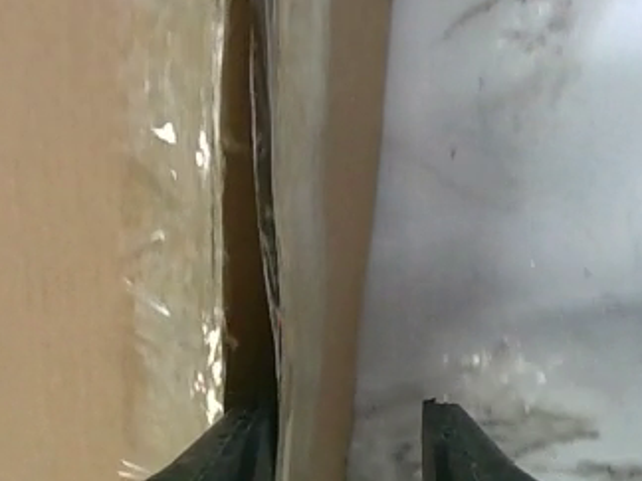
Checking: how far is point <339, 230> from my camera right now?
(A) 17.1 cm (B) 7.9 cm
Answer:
A
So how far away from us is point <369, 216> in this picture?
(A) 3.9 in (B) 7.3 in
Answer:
B
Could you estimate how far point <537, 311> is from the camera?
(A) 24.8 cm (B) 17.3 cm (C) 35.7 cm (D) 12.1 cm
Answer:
B
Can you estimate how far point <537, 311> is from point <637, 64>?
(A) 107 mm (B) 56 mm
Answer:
B
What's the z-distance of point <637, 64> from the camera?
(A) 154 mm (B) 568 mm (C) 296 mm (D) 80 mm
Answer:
A
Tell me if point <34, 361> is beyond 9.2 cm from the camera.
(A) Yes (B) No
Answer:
A
